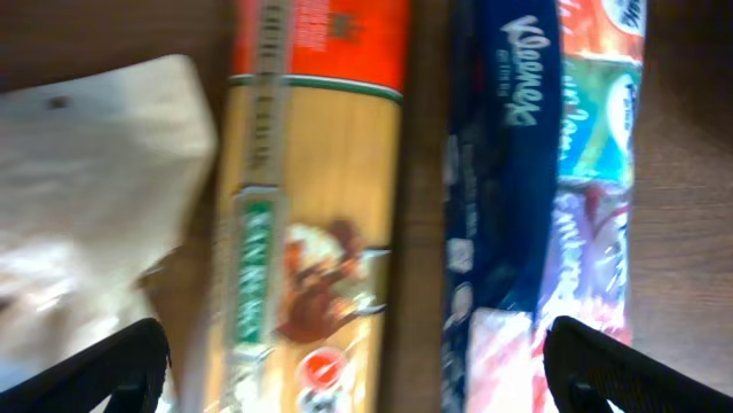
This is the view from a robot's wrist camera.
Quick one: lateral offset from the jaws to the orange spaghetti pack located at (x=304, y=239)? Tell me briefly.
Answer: For the orange spaghetti pack located at (x=304, y=239): 2.8 centimeters to the left.
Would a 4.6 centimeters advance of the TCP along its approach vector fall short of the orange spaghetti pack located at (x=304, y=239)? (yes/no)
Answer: yes
